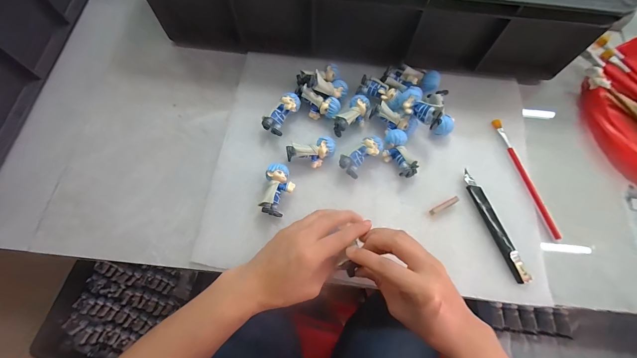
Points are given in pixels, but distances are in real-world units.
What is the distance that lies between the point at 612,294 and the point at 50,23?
2.690ft

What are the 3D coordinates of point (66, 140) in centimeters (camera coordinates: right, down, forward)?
(-33.5, -5.1, 37.2)

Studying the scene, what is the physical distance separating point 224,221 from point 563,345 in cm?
65.0

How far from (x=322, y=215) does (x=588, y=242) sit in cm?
34.6

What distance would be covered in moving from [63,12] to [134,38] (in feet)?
0.357

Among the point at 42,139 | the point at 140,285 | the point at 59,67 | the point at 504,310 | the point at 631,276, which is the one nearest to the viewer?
the point at 631,276

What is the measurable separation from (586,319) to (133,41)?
933 millimetres

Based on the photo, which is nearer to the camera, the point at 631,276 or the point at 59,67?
the point at 631,276

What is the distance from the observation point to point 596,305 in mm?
325

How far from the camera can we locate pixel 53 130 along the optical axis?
37.4cm

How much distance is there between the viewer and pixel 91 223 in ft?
1.101

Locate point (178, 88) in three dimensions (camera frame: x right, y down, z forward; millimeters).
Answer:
(-202, -131, 405)

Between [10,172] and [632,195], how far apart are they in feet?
2.641

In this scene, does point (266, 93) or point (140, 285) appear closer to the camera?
point (266, 93)

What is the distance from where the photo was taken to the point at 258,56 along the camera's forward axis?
1.387ft

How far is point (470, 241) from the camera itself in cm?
33.5

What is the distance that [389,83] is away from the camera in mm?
385

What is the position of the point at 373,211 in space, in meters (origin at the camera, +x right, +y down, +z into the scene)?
(0.069, 0.041, 0.349)

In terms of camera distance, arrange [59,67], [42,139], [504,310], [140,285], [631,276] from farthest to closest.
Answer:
[140,285], [504,310], [59,67], [42,139], [631,276]

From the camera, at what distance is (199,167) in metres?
0.356

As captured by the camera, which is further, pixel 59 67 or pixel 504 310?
pixel 504 310

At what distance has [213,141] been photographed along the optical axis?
1.209 ft

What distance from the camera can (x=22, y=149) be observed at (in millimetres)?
362
